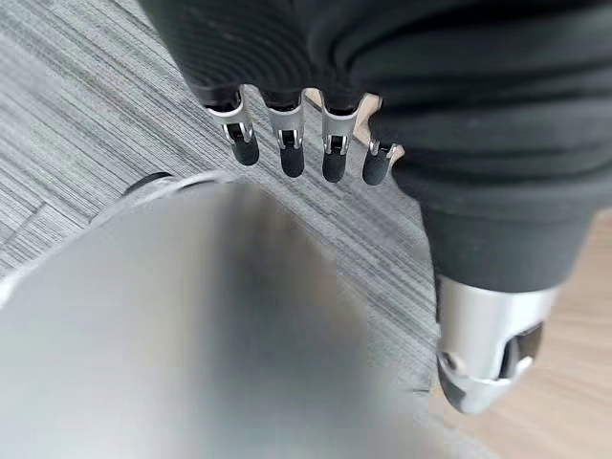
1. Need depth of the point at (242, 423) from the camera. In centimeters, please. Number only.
6.3
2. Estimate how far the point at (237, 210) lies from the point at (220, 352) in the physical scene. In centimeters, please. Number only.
8.1
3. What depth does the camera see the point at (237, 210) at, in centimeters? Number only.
14.3
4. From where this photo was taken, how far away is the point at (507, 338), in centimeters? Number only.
7.1
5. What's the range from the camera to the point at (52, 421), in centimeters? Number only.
6.7
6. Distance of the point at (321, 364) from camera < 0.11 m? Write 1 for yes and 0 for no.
1
